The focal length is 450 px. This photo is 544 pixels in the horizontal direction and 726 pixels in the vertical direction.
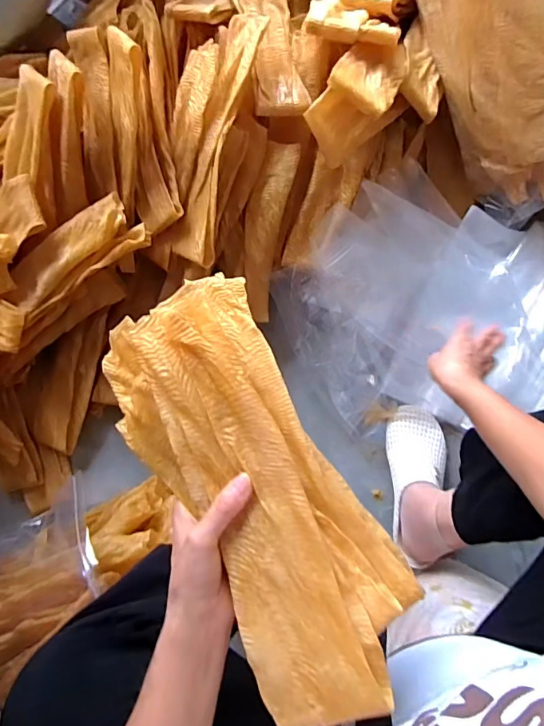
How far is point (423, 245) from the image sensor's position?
0.693 meters

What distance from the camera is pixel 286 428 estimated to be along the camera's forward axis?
0.370m

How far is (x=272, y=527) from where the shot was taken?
351mm

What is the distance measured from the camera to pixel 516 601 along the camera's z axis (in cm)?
49.0

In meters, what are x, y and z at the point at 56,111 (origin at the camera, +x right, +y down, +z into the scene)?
(-0.289, -0.337, 0.588)

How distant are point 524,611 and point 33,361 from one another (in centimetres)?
75.1

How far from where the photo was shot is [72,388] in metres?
0.748

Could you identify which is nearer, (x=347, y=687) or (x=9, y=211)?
(x=347, y=687)

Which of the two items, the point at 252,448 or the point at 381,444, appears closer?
the point at 252,448

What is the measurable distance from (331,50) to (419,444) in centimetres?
59.3

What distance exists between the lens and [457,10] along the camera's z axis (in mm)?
575

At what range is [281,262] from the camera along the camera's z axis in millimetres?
682

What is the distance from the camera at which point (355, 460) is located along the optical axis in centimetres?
77.6

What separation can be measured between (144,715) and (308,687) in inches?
4.59

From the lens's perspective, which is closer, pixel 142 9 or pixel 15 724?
pixel 15 724

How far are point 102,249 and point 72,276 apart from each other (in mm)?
65

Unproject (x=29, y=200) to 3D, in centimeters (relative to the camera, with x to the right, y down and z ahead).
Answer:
(-33.2, -22.4, 60.7)

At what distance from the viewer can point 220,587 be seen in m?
0.352

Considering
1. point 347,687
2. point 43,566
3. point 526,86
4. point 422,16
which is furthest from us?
point 43,566

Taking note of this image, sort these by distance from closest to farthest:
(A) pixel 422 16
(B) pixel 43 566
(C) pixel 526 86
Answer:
(C) pixel 526 86, (A) pixel 422 16, (B) pixel 43 566

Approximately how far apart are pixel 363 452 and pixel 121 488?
0.428 m

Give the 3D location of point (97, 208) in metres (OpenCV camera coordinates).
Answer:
(-0.245, -0.218, 0.624)

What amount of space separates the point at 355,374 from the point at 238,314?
0.381 metres
